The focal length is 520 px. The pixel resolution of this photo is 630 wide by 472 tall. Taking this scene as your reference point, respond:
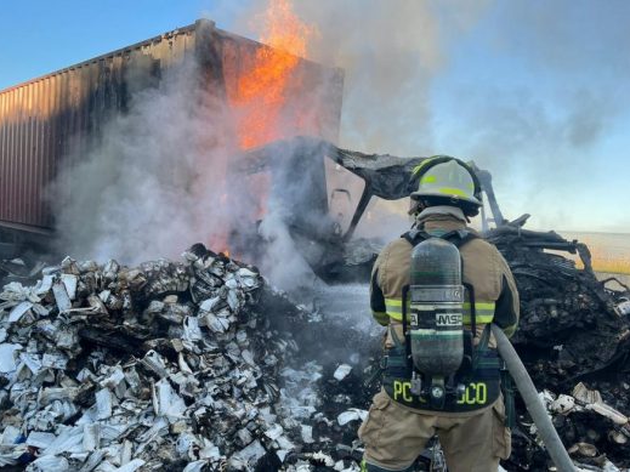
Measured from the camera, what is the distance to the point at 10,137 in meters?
11.3

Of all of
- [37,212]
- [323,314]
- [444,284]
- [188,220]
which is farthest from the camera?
[37,212]

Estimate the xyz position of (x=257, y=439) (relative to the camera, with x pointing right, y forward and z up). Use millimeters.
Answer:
(-402, 3637, -1435)

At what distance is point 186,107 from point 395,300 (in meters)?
5.52

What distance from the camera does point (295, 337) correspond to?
543 centimetres

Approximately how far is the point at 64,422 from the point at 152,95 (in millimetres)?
4949

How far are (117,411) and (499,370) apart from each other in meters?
2.81

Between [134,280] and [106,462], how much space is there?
1.92m

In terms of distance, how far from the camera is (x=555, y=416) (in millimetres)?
3965

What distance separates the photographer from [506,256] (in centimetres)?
532

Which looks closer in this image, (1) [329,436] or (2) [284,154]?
(1) [329,436]

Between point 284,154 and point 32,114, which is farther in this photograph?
point 32,114

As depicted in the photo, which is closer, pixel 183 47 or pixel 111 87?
pixel 183 47

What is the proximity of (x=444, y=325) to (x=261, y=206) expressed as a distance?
17.0ft

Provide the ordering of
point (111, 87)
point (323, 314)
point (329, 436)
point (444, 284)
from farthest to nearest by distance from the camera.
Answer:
point (111, 87)
point (323, 314)
point (329, 436)
point (444, 284)

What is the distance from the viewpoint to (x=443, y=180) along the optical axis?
2.29 meters

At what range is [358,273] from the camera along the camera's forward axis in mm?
5976

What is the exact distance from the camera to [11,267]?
1248 centimetres

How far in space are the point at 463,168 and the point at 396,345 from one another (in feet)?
2.77

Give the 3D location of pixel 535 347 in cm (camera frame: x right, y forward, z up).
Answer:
(197, 465, -99)

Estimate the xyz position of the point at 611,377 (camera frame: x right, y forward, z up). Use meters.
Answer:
(2.63, 4.66, -1.26)

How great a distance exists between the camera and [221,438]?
3.58 metres

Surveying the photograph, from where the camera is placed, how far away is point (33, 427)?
3.74m
